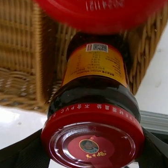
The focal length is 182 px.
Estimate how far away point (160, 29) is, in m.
0.149
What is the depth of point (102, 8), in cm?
6.5
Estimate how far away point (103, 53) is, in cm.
14.2
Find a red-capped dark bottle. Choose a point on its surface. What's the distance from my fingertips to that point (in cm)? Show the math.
Where the fingertips would meet: at (94, 129), depth: about 14.9 cm
Red-capped dark bottle: at (93, 69), depth: about 12.5 cm
Ahead = object depth - fingertip depth = 12.5 - 14.9 = -2.4 cm
Right of the fingertips: about 0.0 cm
Down from the fingertips: about -4.4 cm
Total distance = sqrt(ahead^2 + right^2 + down^2) = sqrt((-2.4)^2 + 0.0^2 + (-4.4)^2) = 5.0 cm
